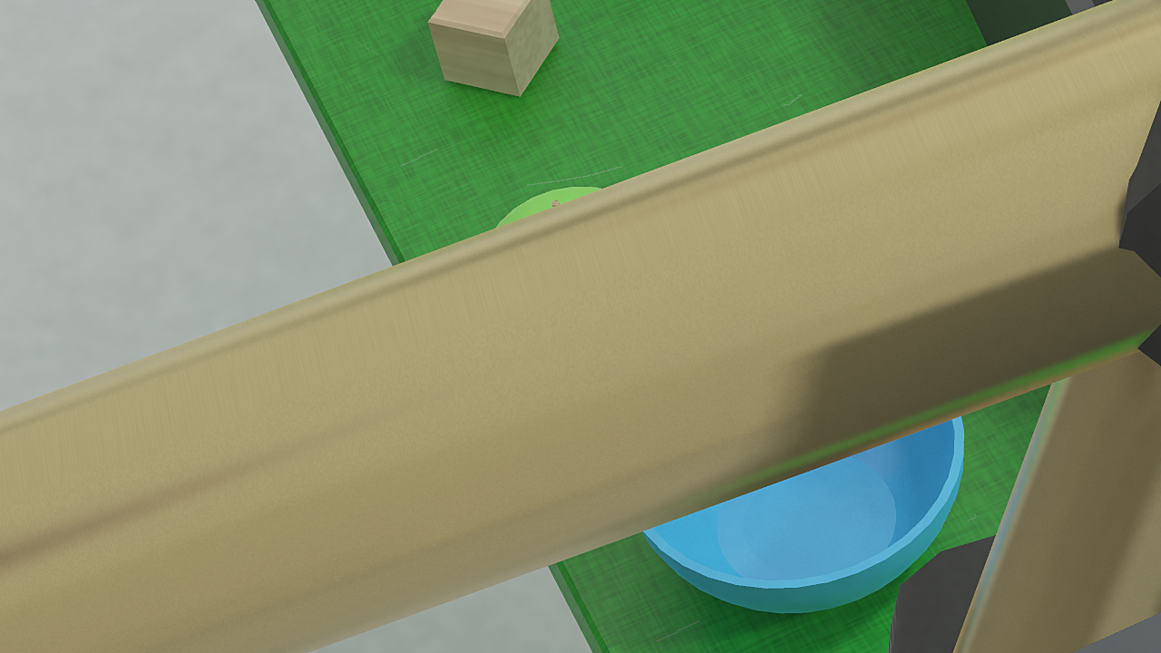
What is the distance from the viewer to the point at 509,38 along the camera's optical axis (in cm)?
114.4

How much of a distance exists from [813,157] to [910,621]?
0.723ft

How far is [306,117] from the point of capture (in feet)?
8.44

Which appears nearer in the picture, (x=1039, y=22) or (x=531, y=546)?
(x=531, y=546)

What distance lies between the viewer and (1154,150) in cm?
49.5

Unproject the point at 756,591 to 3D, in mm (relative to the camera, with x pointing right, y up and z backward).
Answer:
(54, -82, -941)

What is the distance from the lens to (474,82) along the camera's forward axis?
1169 millimetres

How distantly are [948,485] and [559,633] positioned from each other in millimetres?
1235

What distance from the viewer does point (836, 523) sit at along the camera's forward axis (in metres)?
1.00

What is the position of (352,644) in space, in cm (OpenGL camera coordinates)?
(-16.3, -22.8, -219.5)

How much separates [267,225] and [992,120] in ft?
6.62

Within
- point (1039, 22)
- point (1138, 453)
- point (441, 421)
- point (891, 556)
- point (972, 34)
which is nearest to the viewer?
point (441, 421)

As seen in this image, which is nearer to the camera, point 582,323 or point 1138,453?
point 582,323

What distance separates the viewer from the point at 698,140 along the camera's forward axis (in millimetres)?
1132

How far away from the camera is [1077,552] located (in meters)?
0.60

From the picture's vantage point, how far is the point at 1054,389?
596 mm

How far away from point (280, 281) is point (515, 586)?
15.13 inches
